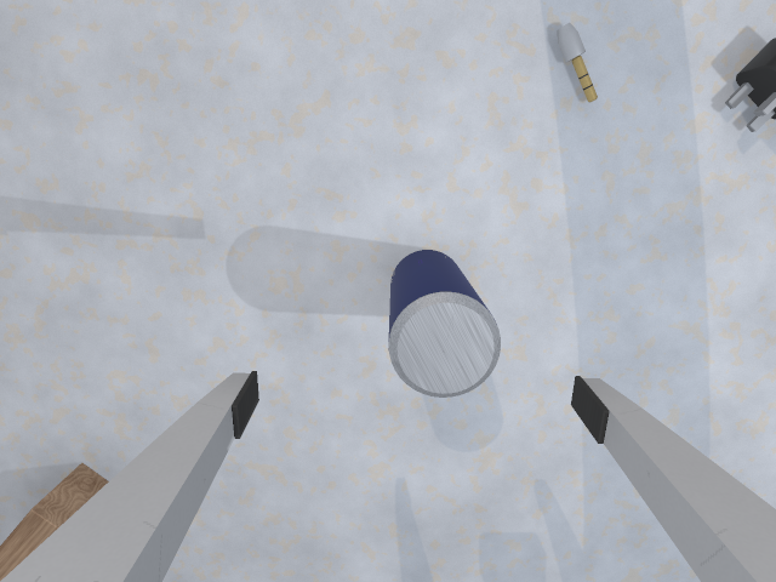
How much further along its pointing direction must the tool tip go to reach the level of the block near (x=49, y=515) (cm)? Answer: Around 14.6 centimetres to go.
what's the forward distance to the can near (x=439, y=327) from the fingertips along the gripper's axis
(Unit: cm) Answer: 7.2 centimetres forward.
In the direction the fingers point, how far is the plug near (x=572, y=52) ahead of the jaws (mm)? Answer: Still 201 millimetres.
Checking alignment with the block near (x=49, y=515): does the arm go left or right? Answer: Going by the photo, left.
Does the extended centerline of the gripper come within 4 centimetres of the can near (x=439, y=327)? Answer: Yes.
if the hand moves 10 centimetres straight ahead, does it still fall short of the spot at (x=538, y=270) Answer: Yes.
